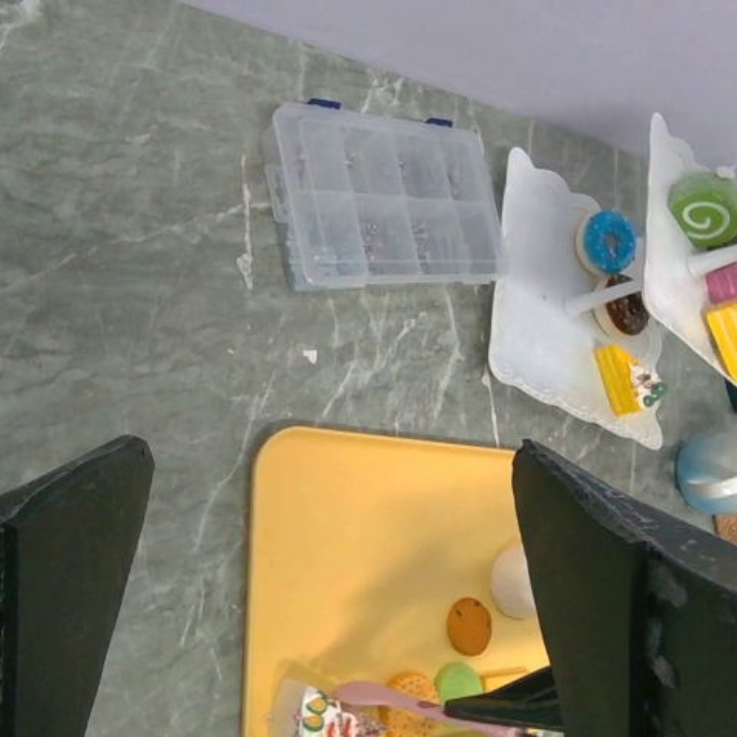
[INFO] Euclidean distance to the yellow tray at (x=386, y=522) from fingertips (metres): 0.358
